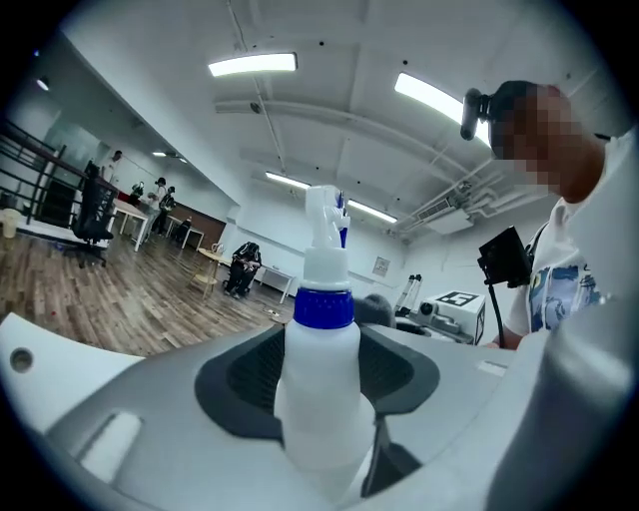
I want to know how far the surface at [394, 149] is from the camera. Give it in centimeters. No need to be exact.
191 centimeters
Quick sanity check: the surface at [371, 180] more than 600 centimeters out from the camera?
no
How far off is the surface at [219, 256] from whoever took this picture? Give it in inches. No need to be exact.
88 inches
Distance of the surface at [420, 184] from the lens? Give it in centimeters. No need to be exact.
247 centimeters
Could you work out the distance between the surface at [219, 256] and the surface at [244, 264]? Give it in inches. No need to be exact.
24 inches
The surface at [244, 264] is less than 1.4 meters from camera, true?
no
